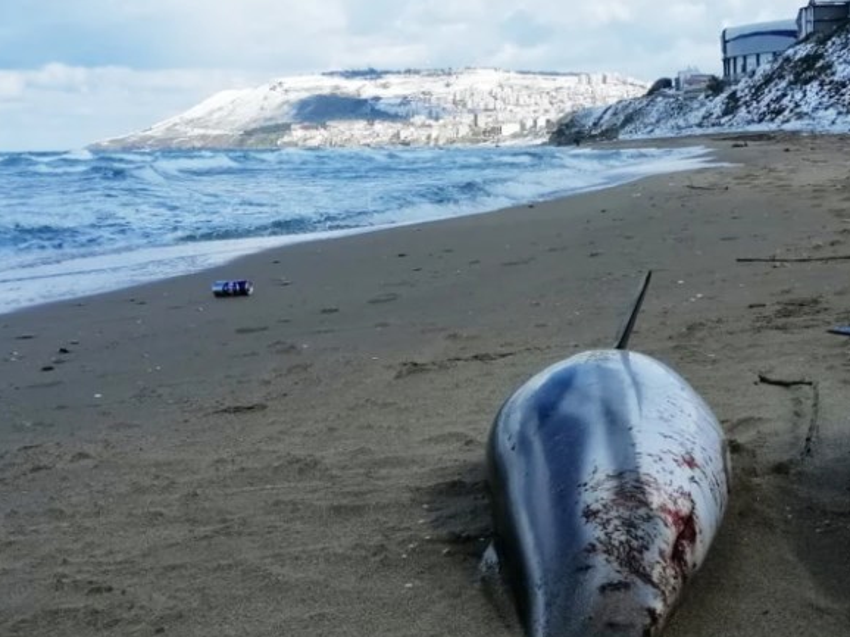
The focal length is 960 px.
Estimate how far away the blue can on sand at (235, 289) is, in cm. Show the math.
Edges: (211, 289), (253, 288)
Physical span ≈ 34.6 cm
Span in pixels = √((253 - 211)² + (289 - 288)²) = 42 px
Depth = focal length × physical span / span in pixels = 960 × 34.6 / 42 = 790.9 cm
